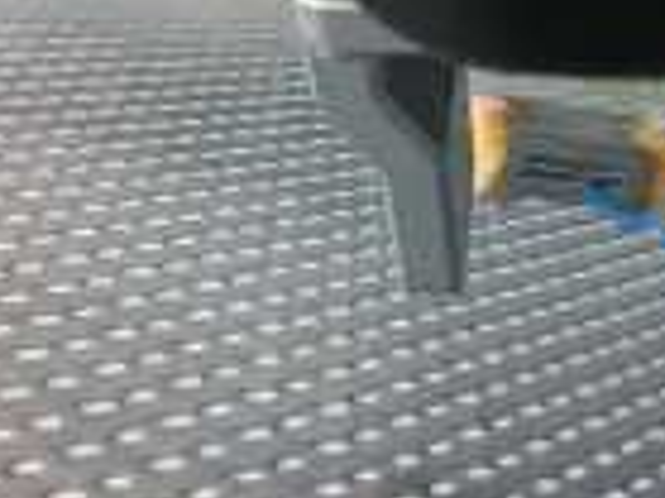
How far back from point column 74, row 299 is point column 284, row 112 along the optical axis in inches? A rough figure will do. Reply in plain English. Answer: It's 7 inches farther away.
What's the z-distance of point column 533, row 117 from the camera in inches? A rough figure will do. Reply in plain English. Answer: Depth: 16 inches.
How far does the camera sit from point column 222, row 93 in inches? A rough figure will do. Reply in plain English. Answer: 25 inches or so.
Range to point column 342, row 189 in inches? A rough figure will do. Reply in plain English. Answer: That's 22 inches.
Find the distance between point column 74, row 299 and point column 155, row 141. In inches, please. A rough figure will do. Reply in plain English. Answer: Looks like 5 inches.
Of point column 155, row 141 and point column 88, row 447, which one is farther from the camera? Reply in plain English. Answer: Looks like point column 155, row 141.
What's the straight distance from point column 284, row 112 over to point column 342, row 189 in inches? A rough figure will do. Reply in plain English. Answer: I'd say 3 inches.
